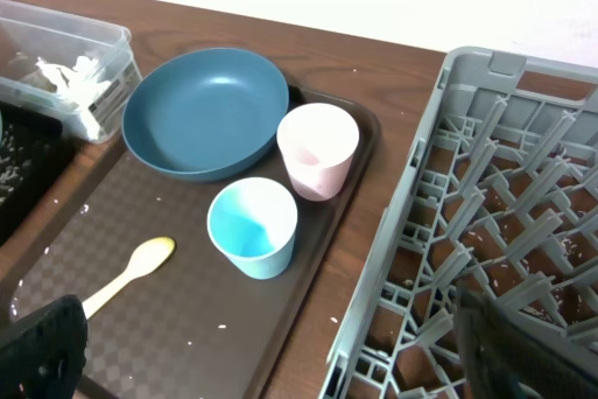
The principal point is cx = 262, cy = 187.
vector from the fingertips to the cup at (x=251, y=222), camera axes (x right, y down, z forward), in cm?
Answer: (-1.0, -0.1, 27.2)
